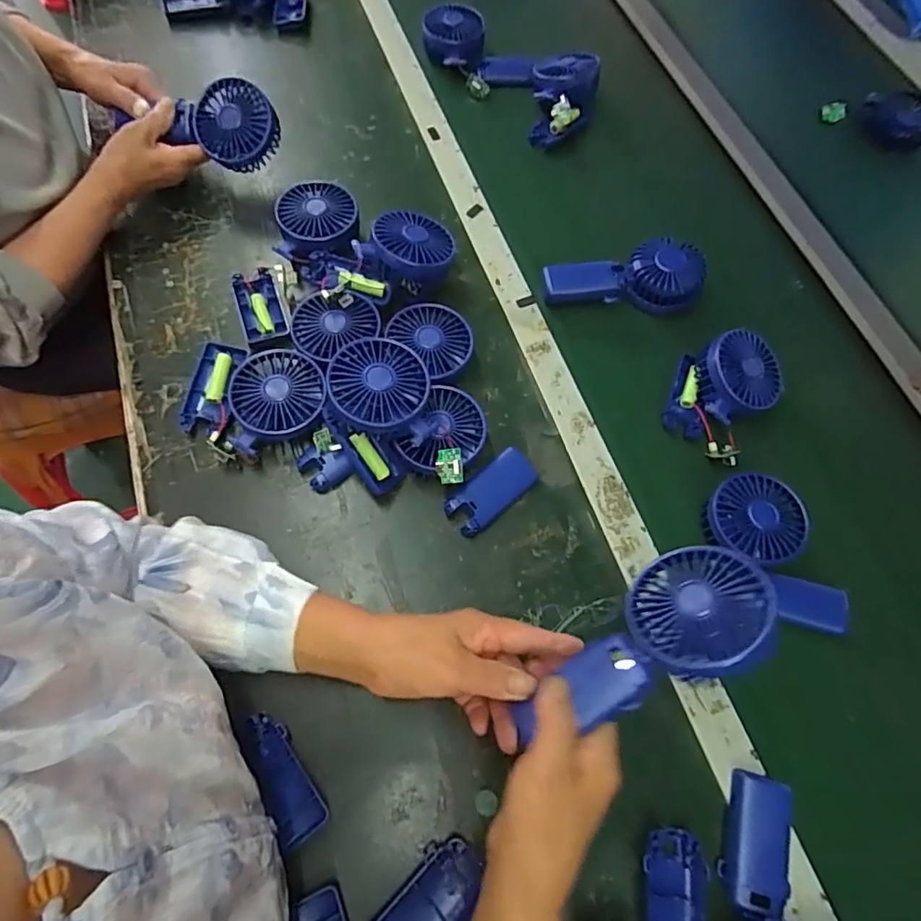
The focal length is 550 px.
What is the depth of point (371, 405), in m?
0.460
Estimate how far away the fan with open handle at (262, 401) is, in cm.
53.0
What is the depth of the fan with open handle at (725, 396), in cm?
56.7
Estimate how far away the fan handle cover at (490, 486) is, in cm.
52.2
